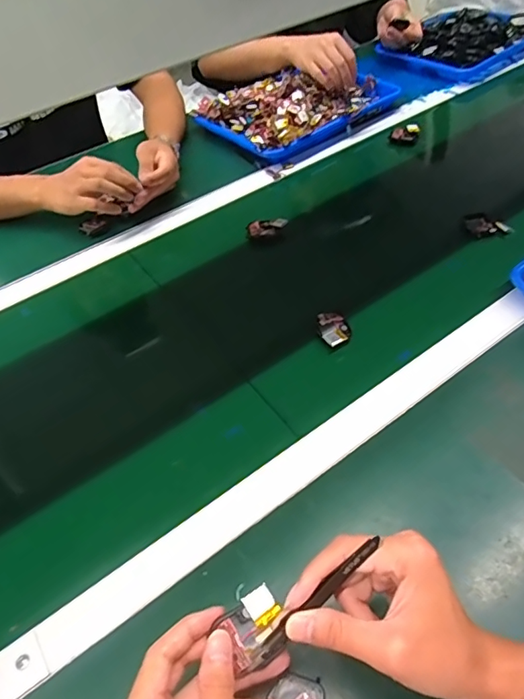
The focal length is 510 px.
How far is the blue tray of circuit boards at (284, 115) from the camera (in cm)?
92.6
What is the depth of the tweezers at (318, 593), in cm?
32.3
